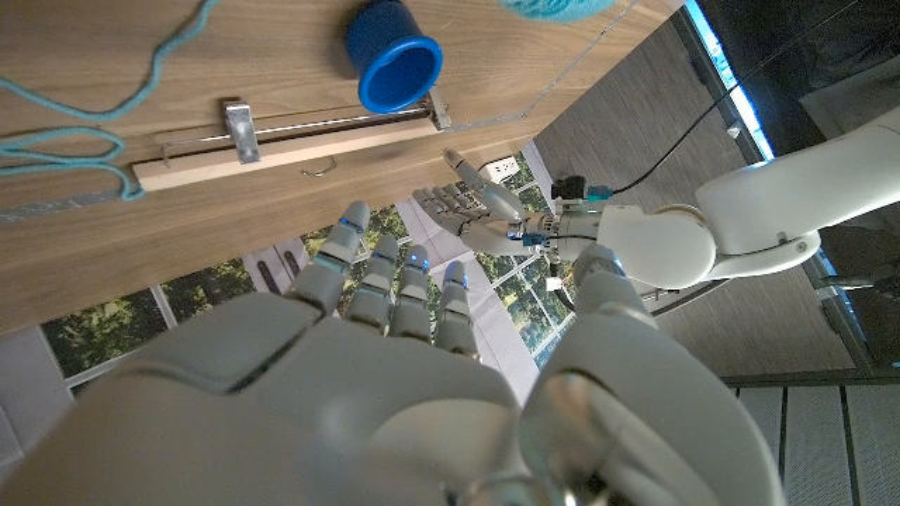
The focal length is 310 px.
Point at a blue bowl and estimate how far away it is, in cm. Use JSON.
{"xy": [398, 89], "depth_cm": 30.5}
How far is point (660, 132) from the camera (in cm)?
167.9
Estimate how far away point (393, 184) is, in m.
0.640
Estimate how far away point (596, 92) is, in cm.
180.0
